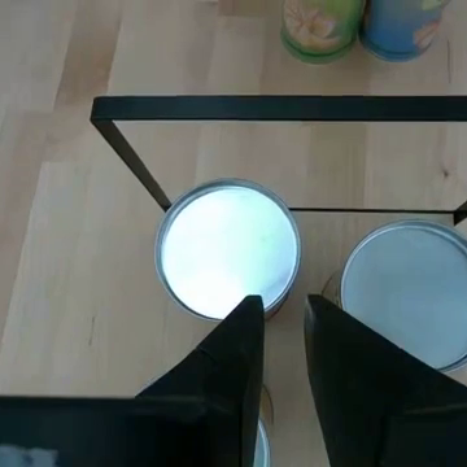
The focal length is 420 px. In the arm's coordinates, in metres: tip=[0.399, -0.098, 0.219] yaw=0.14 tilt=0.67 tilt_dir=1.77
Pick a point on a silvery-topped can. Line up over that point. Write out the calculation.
Silvery-topped can: at (420, 292)
Where the gripper would land: (269, 354)
Offset right in the picture ≈ 0.066 m
Offset up in the picture ≈ 0.019 m
Picture right, in the arm's axes = (cos(yaw), sin(yaw)) = (cos(0.14), sin(0.14)) = (0.990, 0.140)
Picture up, in the arm's axes = (-sin(yaw), cos(yaw)) = (-0.140, 0.990)
Move = offset right × picture right + offset up × picture up = 0.066 × (0.990, 0.140) + 0.019 × (-0.140, 0.990) = (0.063, 0.028) m
New position = tip + move = (0.399, -0.098) + (0.063, 0.028) = (0.462, -0.070) m
Length of the move = √(0.063² + 0.028²) = 0.069 m
Already lined up (within 0.02 m)? 0.069 ≥ 0.02, so no
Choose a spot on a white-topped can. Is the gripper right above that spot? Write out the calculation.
White-topped can: at (228, 249)
Where the gripper would land: (269, 354)
Offset right in the picture ≈ -0.020 m
Offset up in the picture ≈ 0.040 m
Picture right, in the arm's axes = (cos(yaw), sin(yaw)) = (cos(0.14), sin(0.14)) = (0.990, 0.140)
Picture up, in the arm's axes = (-sin(yaw), cos(yaw)) = (-0.140, 0.990)
Move = offset right × picture right + offset up × picture up = -0.020 × (0.990, 0.140) + 0.040 × (-0.140, 0.990) = (-0.025, 0.037) m
New position = tip + move = (0.399, -0.098) + (-0.025, 0.037) = (0.374, -0.061) m
Length of the move = √((-0.025)² + 0.037²) = 0.045 m
Lined up (within 0.02 m)? 0.045 ≥ 0.02, so no
